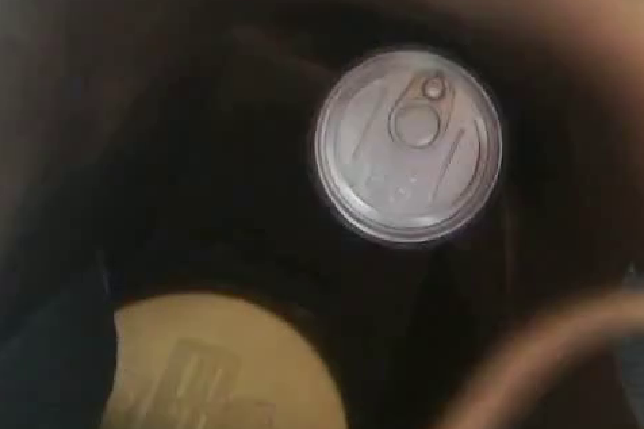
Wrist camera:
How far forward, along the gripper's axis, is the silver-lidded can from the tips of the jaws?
12.5 cm
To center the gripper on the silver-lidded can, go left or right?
Right
